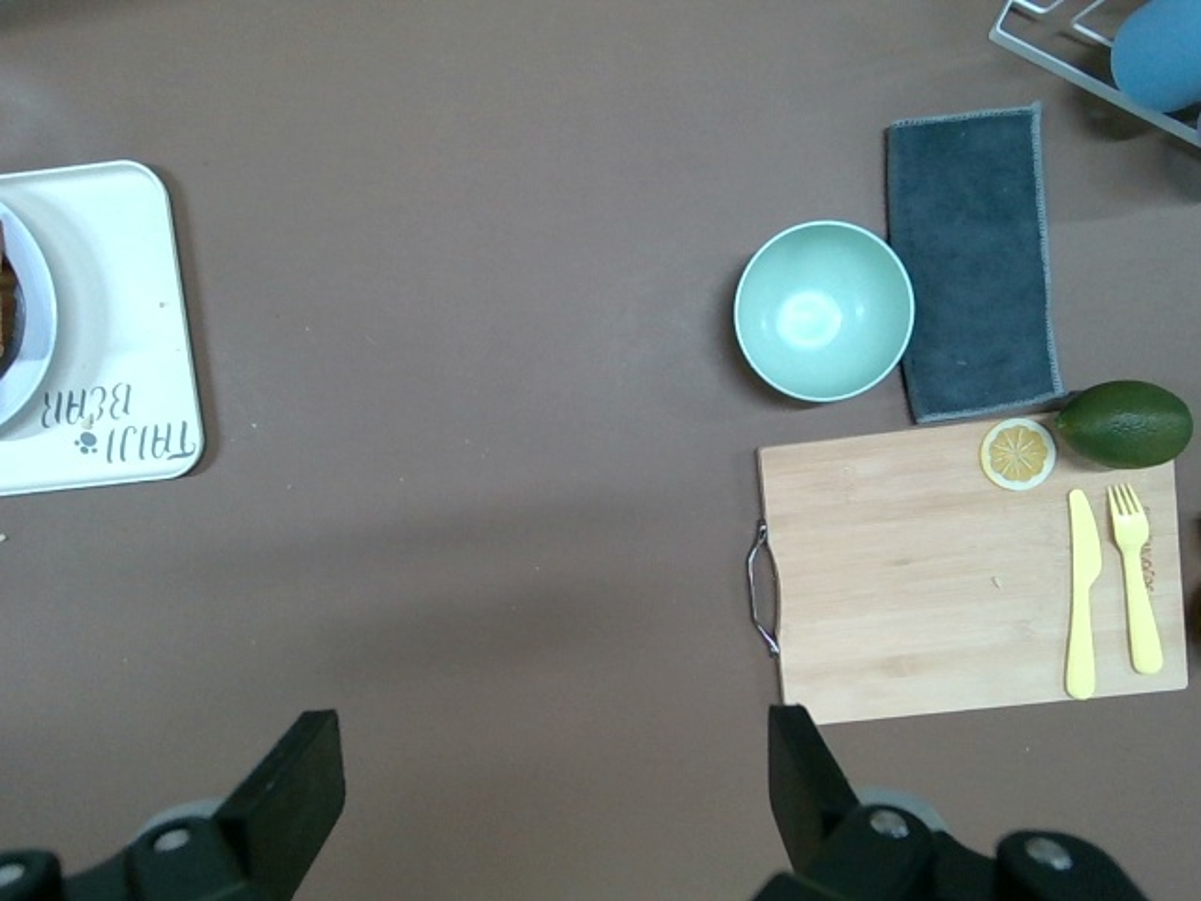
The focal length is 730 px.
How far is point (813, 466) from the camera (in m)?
0.592
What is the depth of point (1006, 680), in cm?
59.8
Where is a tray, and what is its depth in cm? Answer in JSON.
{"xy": [115, 338], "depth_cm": 60.9}
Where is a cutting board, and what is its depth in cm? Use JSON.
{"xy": [939, 584], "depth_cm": 59.4}
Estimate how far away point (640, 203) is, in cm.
58.9
